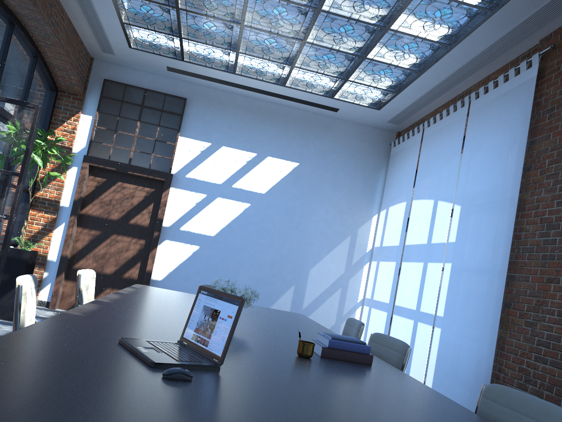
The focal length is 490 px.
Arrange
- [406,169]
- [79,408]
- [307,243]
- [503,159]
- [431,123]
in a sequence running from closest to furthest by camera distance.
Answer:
[79,408], [503,159], [431,123], [406,169], [307,243]

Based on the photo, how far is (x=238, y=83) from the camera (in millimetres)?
7661

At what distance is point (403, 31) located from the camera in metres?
5.26

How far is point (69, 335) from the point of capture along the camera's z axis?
1.93 meters

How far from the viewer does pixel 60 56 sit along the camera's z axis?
6.73 meters

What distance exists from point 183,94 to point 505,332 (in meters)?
6.01

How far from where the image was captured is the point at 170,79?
8.00 meters

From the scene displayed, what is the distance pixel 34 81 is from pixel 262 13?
360 cm

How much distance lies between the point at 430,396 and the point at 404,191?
18.5 ft

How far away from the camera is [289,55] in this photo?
6.39 metres

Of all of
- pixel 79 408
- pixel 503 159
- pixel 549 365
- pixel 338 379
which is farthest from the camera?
pixel 503 159

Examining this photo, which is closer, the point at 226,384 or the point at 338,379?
the point at 226,384

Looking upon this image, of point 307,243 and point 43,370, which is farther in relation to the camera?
point 307,243

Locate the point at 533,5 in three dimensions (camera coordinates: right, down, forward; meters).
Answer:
(2.28, -2.03, 4.39)

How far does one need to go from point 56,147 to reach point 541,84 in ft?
18.5

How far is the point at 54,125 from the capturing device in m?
7.62

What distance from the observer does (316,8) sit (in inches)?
202

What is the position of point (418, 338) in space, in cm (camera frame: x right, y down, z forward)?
(170, 133, 602)

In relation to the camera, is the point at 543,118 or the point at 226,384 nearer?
the point at 226,384

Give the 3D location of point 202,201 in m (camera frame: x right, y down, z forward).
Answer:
(-1.29, -0.47, 7.97)

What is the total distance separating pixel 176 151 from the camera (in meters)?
7.95

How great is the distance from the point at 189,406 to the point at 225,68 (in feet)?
21.7

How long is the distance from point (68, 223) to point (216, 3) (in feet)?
13.5
